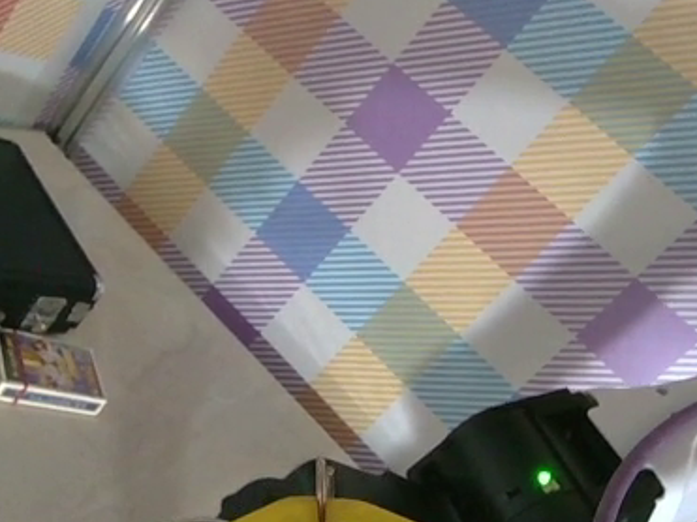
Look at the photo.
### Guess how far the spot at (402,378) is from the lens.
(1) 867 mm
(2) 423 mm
(1)

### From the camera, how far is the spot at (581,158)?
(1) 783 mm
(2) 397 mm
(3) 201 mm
(1)

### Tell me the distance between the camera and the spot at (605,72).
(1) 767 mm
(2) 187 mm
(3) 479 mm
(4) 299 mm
(1)

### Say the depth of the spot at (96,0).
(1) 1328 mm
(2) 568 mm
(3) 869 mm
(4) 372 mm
(3)

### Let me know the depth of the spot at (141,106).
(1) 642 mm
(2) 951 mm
(2)

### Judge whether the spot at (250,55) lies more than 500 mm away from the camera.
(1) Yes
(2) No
(1)

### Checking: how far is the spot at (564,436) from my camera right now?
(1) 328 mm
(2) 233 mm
(1)

